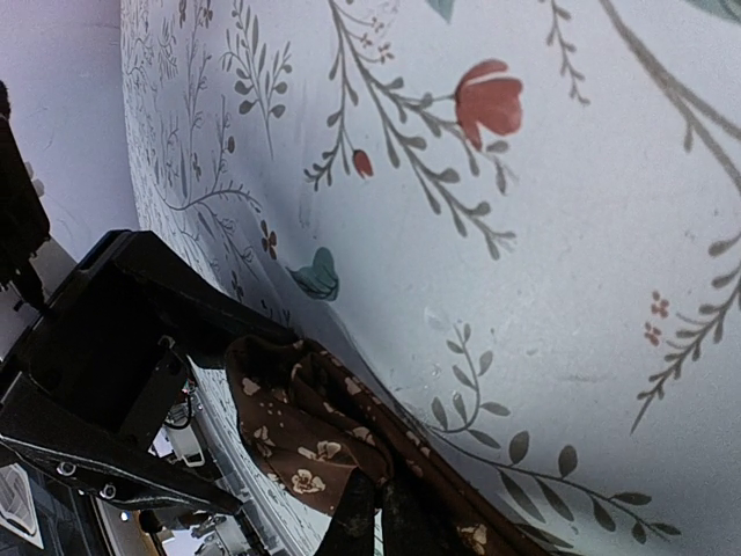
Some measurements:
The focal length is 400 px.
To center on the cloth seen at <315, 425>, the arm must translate left.
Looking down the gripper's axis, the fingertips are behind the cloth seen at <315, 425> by 0.5 cm.
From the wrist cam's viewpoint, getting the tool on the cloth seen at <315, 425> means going up.
